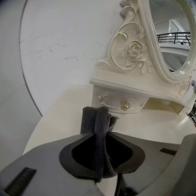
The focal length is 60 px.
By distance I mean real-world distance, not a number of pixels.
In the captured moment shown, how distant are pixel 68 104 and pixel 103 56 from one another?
0.222 m

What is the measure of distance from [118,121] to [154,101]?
0.307m

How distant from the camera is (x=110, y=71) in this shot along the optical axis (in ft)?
0.719

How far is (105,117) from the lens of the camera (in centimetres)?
11.1

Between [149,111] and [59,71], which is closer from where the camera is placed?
[149,111]

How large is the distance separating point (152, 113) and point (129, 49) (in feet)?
0.844

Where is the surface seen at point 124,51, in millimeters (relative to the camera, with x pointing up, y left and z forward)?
(158, -88, 168)

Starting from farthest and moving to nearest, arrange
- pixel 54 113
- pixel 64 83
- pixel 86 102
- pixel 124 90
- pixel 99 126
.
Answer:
1. pixel 64 83
2. pixel 86 102
3. pixel 54 113
4. pixel 124 90
5. pixel 99 126

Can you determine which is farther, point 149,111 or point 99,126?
point 149,111

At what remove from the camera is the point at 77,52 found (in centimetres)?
21.4

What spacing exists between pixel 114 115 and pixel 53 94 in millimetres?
360

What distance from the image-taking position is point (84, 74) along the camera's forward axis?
0.870 ft

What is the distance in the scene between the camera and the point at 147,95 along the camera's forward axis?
0.129 metres

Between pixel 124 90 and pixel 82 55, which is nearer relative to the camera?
pixel 124 90

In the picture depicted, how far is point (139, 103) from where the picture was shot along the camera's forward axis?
0.159 meters

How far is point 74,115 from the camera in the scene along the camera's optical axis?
15.5 cm

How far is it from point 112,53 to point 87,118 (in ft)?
0.707

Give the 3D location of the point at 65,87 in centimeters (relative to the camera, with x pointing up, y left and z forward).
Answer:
(5.5, 16.7, 30.1)

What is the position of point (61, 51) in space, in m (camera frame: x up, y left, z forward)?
(0.200, 0.153, 0.208)

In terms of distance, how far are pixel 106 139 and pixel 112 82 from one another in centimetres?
11.5

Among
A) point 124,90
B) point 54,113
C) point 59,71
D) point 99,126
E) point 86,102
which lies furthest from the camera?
point 59,71

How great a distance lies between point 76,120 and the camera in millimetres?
144

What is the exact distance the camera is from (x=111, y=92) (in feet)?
0.456
